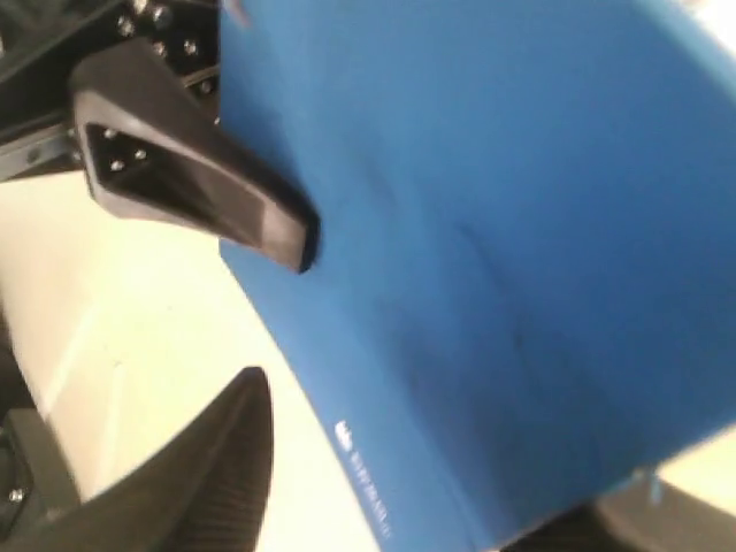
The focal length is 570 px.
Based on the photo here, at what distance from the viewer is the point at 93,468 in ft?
1.344

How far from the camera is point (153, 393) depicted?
1.300 ft

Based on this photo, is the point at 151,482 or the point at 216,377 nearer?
the point at 151,482

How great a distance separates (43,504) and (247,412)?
386 mm

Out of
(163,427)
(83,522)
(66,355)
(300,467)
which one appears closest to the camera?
(83,522)

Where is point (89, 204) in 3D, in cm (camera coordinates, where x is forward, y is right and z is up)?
(54.8, -26.6, 4.4)

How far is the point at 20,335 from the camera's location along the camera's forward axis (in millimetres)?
548

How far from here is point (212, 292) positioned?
39.3cm

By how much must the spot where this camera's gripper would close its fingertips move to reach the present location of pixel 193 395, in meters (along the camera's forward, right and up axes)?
(0.251, -0.112, -0.063)

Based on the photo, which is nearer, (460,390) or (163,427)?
(460,390)

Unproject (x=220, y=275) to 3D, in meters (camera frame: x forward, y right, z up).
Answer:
(0.394, -0.102, -0.018)

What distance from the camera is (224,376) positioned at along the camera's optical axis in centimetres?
35.9

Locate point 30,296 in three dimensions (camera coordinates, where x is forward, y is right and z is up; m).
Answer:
(0.563, -0.330, -0.045)

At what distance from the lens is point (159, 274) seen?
0.438m

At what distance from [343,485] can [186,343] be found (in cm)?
16.5

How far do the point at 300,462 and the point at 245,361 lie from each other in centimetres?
7.7

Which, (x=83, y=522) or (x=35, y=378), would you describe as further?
(x=35, y=378)

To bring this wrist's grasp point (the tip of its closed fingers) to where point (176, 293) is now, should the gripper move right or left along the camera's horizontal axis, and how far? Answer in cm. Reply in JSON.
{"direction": "left", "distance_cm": 13.9}

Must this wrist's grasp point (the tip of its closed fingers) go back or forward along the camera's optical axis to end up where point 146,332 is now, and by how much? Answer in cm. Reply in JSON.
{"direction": "forward", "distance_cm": 30.3}

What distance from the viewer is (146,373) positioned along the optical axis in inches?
16.07

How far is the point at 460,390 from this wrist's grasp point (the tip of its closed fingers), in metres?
0.039

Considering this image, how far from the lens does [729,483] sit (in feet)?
0.643

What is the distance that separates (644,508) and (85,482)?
43.7 centimetres

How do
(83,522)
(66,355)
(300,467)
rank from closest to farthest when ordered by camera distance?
(83,522) → (300,467) → (66,355)

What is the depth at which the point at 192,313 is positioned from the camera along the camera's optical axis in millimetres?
398

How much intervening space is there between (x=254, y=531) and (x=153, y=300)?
14.31 inches
